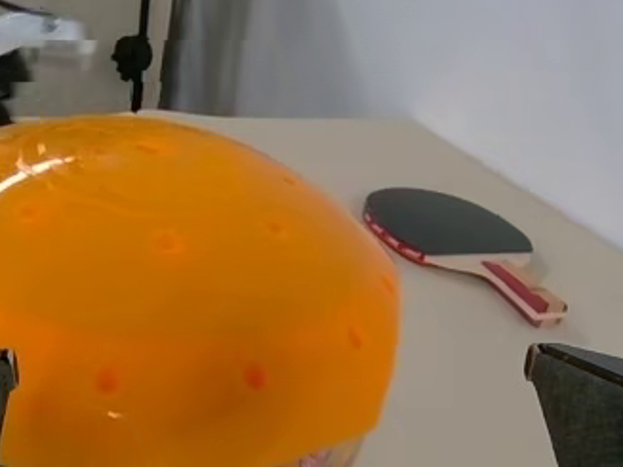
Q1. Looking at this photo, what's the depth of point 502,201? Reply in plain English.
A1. Point 502,201 sits about 84.1 centimeters away.

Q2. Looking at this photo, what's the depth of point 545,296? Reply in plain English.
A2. Point 545,296 sits about 61.6 centimeters away.

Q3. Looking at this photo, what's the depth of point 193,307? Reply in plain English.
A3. Point 193,307 sits about 14.9 centimeters away.

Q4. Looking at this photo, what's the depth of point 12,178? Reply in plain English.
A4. Point 12,178 sits about 16.7 centimeters away.

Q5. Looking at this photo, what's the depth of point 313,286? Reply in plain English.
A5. Point 313,286 sits about 16.6 centimeters away.

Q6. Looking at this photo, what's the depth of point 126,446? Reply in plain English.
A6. Point 126,446 sits about 13.6 centimeters away.

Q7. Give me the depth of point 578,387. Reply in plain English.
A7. 9.5 centimeters.

